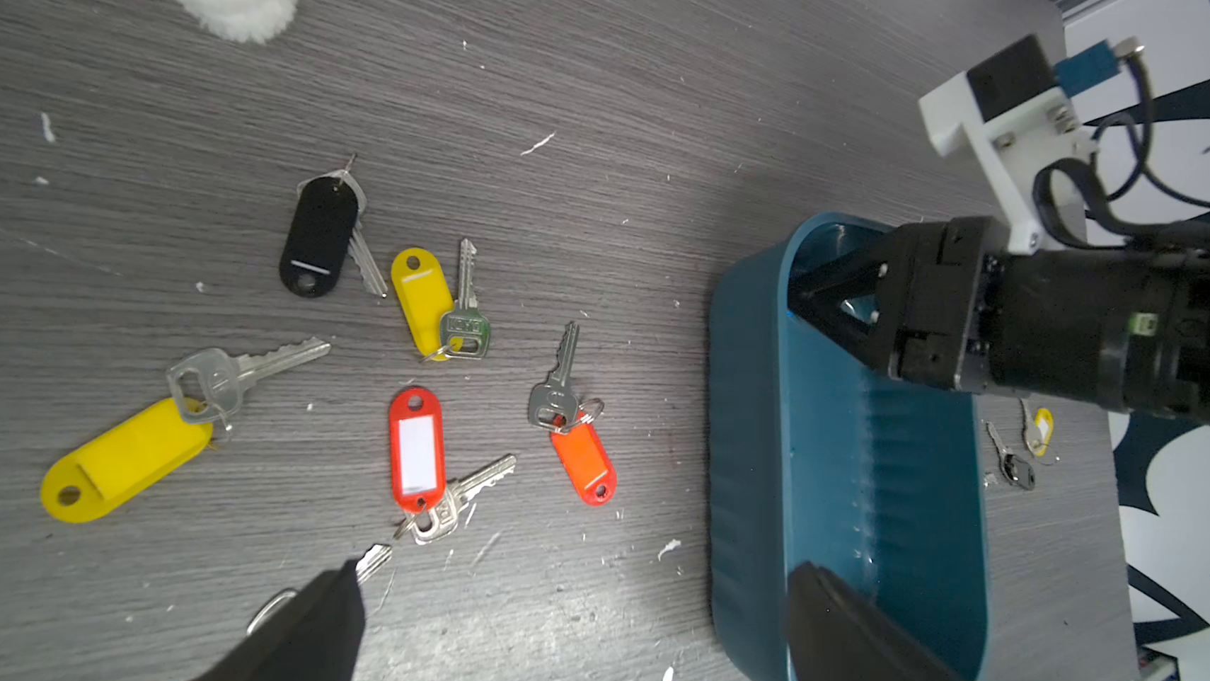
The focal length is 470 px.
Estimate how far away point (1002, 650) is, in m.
0.384
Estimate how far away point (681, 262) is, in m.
0.283
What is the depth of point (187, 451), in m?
0.171
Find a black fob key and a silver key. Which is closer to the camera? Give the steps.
Black fob key: pixel (328, 205), depth: about 19.8 cm
Silver key: pixel (555, 403), depth: about 23.7 cm
Depths: 19.8 < 23.7
Answer: black fob key
